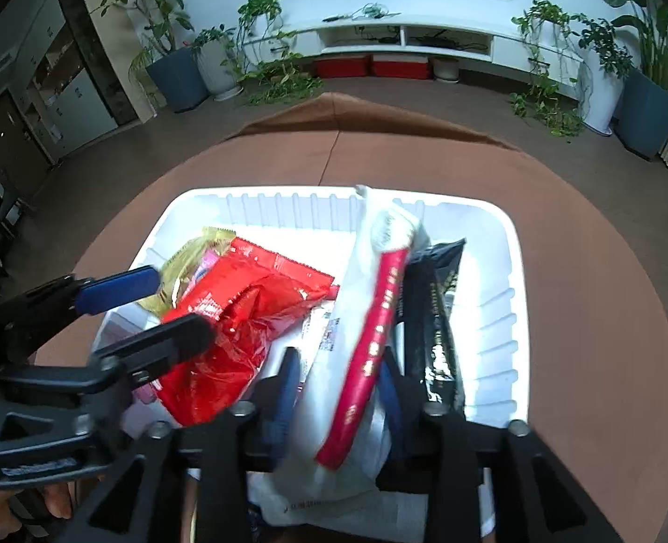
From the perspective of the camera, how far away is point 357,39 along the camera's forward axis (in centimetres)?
139.0

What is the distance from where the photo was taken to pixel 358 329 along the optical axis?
117 millimetres

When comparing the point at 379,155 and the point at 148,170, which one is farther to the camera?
the point at 148,170

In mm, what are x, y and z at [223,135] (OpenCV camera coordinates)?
(-624, -776, 1409)

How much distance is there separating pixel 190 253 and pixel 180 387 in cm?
10.8

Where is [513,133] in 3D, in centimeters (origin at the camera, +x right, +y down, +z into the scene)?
(82.4, -64.6, 102.4)

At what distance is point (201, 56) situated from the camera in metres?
1.44

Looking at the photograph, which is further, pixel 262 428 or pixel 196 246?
pixel 196 246

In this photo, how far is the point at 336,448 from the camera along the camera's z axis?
9.4 cm

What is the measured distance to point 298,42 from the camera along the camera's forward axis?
4.402ft

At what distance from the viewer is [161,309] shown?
0.17 m

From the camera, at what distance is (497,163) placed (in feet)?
0.77

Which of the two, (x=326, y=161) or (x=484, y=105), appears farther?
(x=484, y=105)

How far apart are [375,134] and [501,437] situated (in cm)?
29.5

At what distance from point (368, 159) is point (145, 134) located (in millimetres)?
2546

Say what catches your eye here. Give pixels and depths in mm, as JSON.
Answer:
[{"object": "white-and-red packet", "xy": [374, 331], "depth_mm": 111}]

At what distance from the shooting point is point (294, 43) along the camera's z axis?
53.01 inches

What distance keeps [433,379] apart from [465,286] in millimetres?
73
